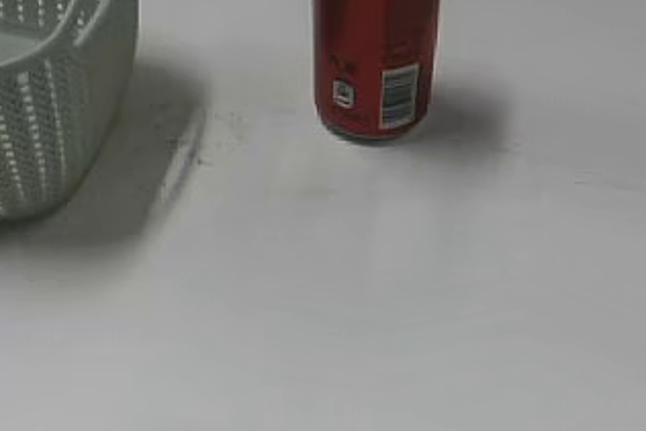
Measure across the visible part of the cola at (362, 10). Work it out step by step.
True size ~ 5.2 cm
Edge pixels: (313, 10), (438, 10)
Apparent size = 438 - 313 = 125 px
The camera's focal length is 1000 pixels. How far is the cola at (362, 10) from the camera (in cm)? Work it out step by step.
Distance = focal length * true size / apparent size = 1000 * 5.2 / 125 = 41.6 cm
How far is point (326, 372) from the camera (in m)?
0.379
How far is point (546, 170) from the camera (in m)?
0.456
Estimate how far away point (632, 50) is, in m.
0.517
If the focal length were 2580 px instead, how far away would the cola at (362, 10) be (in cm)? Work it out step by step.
Distance = focal length * true size / apparent size = 2580 * 5.2 / 125 = 107.3 cm
